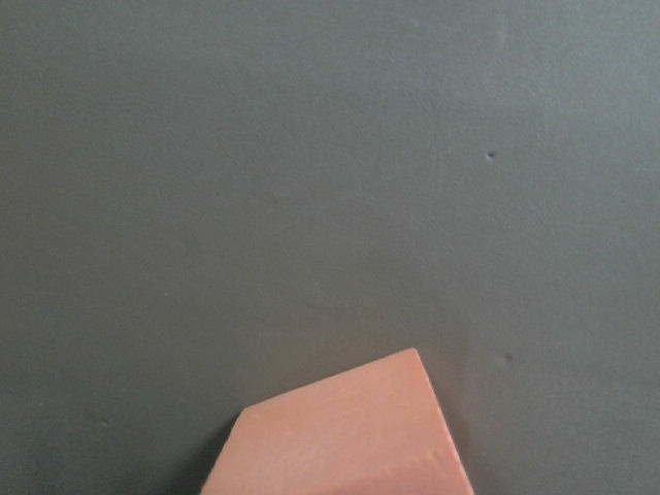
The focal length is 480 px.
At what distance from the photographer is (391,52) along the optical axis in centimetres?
14.6

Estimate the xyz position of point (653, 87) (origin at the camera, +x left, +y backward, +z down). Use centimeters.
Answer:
(-9.7, -14.4, -4.9)

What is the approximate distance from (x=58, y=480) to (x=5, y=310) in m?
0.062

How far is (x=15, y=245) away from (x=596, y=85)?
0.192 m

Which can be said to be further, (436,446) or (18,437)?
(18,437)

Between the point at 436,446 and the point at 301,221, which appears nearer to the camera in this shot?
the point at 436,446

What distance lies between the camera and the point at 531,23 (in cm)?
14.3

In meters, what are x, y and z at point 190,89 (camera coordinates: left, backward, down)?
(0.044, -0.150, -0.051)

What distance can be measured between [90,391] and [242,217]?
0.080 m

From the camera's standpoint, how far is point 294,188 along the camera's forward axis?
0.500 feet

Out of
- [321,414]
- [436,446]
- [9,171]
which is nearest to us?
[436,446]

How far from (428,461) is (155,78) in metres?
0.133

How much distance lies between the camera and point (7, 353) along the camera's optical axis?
163 mm

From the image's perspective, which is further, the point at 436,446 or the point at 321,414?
the point at 321,414

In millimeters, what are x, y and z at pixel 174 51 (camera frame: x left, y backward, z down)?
(48, -149, -62)

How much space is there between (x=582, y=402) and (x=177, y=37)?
0.569ft

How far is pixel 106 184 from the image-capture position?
0.155 metres

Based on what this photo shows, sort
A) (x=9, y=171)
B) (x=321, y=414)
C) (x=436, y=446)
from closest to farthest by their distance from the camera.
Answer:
(x=436, y=446) → (x=321, y=414) → (x=9, y=171)

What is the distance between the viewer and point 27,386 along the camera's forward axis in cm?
16.4

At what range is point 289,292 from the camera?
15.6 centimetres

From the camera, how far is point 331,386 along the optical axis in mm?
152

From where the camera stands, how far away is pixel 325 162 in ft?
0.495

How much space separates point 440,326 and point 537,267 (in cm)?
3.6
